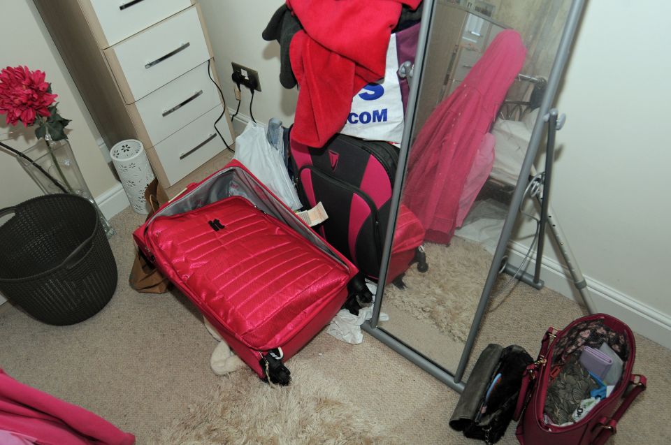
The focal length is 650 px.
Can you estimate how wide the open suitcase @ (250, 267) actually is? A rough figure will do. Maybe 0.4 metres.
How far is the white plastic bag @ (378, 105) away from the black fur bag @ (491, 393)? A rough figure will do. About 0.8 metres, straight-line.
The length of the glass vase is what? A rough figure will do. Estimated 0.4 metres.
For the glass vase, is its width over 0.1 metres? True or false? true
